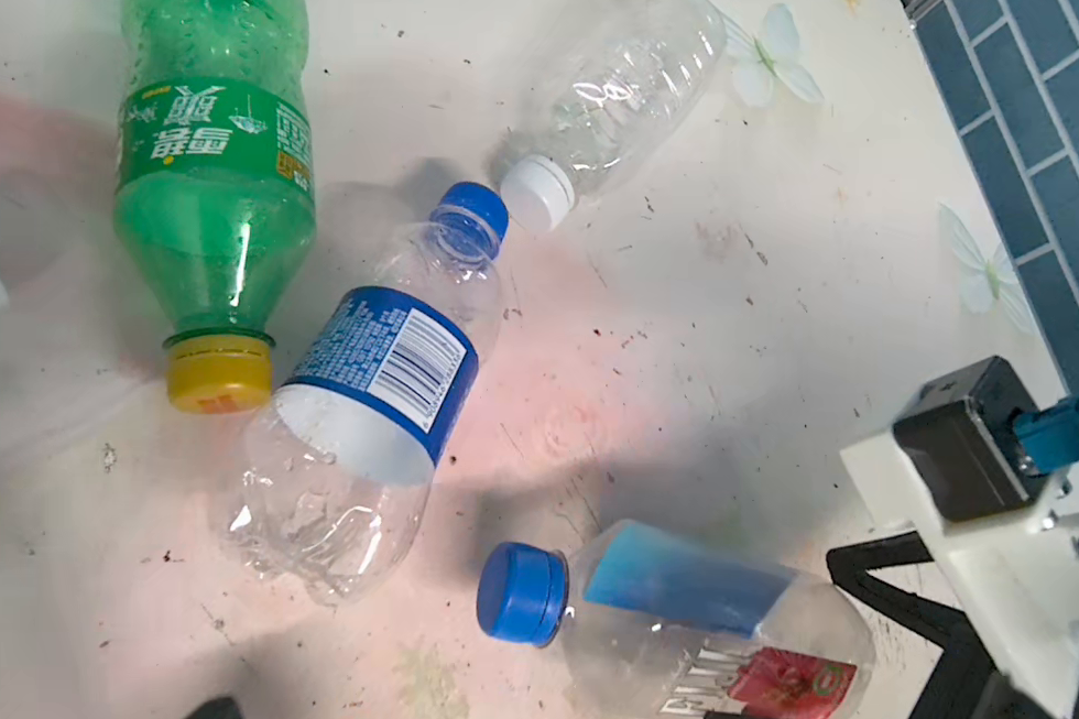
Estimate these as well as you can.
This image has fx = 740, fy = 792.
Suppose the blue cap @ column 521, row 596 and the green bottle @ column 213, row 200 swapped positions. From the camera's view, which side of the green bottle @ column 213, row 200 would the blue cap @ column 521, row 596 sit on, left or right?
left
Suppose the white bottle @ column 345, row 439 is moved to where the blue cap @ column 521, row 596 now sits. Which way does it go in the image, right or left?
right
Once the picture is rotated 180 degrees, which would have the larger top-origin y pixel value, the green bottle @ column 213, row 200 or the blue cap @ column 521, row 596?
the green bottle
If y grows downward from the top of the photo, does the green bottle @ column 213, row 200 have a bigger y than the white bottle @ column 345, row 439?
no
